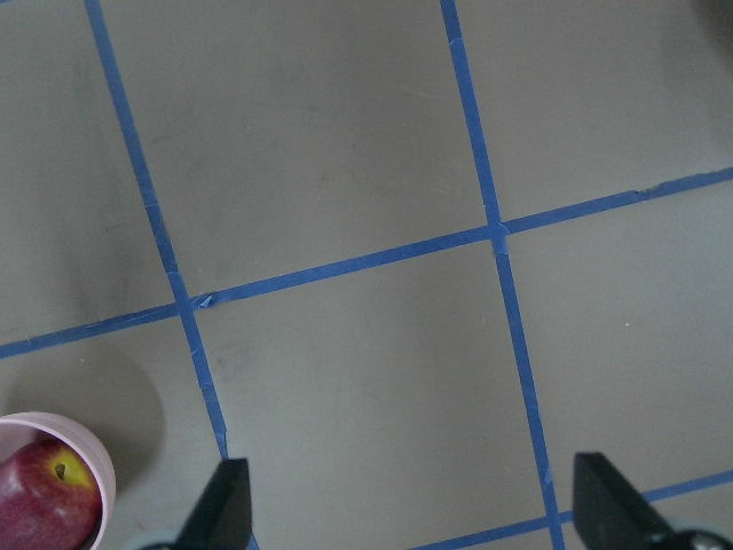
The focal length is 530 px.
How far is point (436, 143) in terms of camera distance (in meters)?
0.374

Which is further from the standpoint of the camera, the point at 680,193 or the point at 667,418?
the point at 667,418

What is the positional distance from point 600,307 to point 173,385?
32.2 cm

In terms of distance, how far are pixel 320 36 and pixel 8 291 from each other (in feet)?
0.940

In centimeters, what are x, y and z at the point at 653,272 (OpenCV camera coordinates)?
(21.0, -0.4, 39.1)

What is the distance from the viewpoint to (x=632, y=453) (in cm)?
41.2

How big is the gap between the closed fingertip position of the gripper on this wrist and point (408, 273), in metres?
0.234

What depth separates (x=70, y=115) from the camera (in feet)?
1.195

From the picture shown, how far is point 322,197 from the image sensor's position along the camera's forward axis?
0.377m

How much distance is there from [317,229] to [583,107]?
0.675ft

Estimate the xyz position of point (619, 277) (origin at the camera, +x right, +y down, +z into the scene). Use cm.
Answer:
(18.5, 0.1, 39.1)

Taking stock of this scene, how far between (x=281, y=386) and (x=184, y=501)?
120 mm

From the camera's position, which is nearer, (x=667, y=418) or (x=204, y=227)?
(x=204, y=227)

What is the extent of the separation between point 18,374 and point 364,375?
0.256 meters

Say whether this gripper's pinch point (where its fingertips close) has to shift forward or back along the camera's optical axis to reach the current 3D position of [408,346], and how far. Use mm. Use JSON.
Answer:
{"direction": "forward", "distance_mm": 233}

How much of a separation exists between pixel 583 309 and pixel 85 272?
36.4 cm

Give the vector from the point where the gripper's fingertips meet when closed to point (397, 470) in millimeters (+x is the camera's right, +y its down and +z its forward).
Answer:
(11, 91, 248)

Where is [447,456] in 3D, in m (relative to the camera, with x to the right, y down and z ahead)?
(0.061, 0.138, 0.408)

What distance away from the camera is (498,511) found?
16.40 inches

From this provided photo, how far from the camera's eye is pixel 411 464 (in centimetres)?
40.8

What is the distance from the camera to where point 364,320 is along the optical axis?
0.390 m

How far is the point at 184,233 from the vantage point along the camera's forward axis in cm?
37.8

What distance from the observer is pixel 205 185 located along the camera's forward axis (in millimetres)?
374

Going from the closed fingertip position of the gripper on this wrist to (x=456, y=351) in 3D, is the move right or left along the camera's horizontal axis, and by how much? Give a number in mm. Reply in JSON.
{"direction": "right", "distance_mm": 53}

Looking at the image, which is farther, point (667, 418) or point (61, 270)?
point (667, 418)
